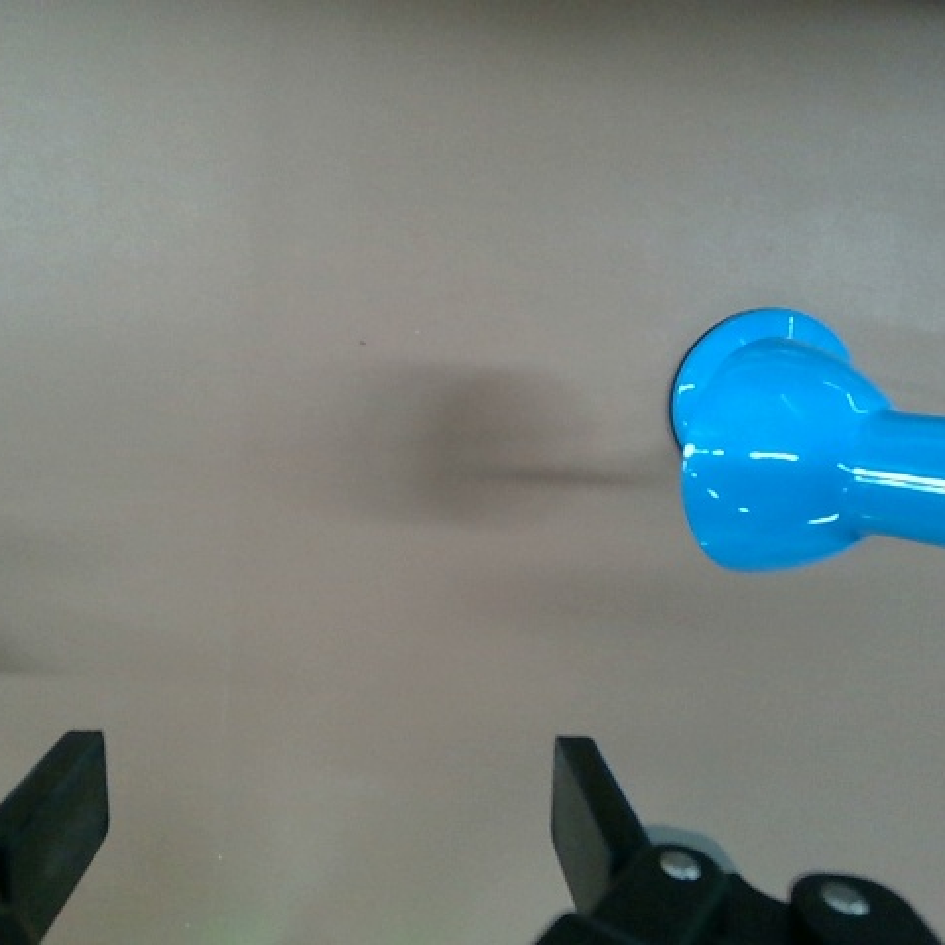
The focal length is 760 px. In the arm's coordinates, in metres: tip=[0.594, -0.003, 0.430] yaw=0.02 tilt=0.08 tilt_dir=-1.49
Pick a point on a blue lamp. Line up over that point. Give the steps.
Blue lamp: at (804, 463)
Where the gripper would land: (364, 444)
Error right in the image: about 0.200 m
Error up in the image: about 0.027 m, ignoring height (the point only appears below the landing spot because of the viewpoint)
Image right, in the arm's axes = (cos(yaw), sin(yaw)) = (cos(0.02), sin(0.02)) = (1.000, 0.020)
Image up, in the arm's axes = (-sin(yaw), cos(yaw)) = (-0.020, 1.000)
Move = error right * image right + error up * image up = 0.200 * (1.000, 0.020) + 0.027 * (-0.020, 1.000) = (0.199, 0.031) m
Target = tip + move = (0.594, -0.003) + (0.199, 0.031) = (0.793, 0.028) m
Length of the move = sqrt(0.199^2 + 0.031^2) = 0.201 m
Lined up to begin with (within 0.02 m)? 0.201 >= 0.02, so no
